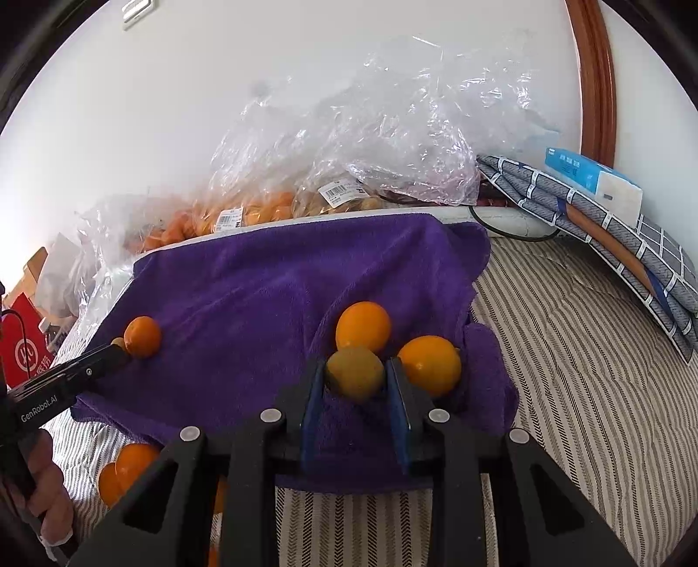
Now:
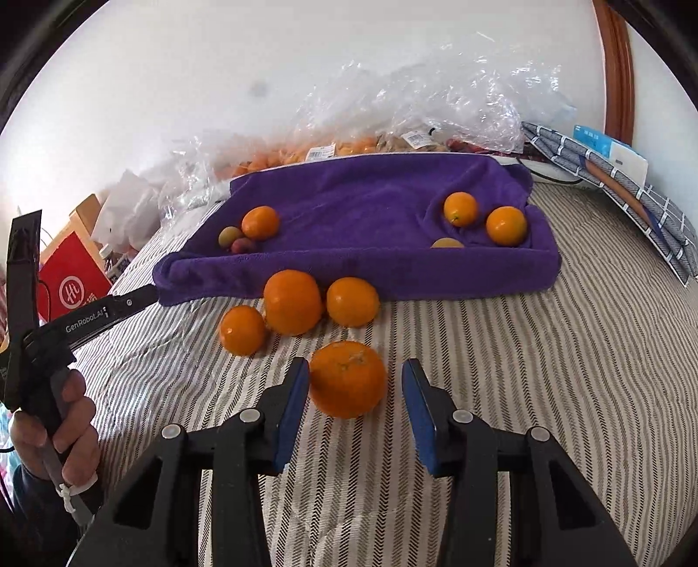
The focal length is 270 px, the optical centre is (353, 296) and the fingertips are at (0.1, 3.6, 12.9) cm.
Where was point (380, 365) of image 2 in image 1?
out of view
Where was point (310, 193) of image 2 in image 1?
[205, 282]
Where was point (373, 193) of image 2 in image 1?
[267, 288]
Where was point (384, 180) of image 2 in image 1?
[287, 263]
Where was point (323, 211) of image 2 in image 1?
[208, 317]
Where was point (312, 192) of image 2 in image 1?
[206, 281]
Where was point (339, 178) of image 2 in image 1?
[236, 261]
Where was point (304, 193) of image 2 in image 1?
[199, 283]
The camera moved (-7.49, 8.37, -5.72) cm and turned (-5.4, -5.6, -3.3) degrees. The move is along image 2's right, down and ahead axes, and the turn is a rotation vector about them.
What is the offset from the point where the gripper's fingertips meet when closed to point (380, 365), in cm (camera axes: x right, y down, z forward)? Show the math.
Match in image 1: out of view, so can't triangulate
Depth by eye ~ 12.6 cm
Right of the camera = (x - centre x) * depth / focal length = (380 - 353) * 12.6 / 270 = 1.3 cm
Down from the camera = (y - centre y) * depth / focal length = (365 - 296) * 12.6 / 270 = 3.2 cm
Offset = (right, down, depth) - fingertips = (1.3, 3.2, 12.6) - (0.1, 3.6, 12.9) = (1.2, -0.4, -0.3) cm
Would closing now pinch that exact spot? yes
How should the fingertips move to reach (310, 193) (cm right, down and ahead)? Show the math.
Match in image 1: (205, 282)
Lens distortion: too large to triangulate
Depth by eye ~ 32.3 cm
Right of the camera ~ -5.5 cm
Down from the camera ~ -13.1 cm
Offset = (right, down, depth) - fingertips = (-5.5, -13.1, 32.3) - (0.1, 3.6, 12.9) = (-5.6, -16.7, 19.4) cm
Would closing now pinch that exact spot? no
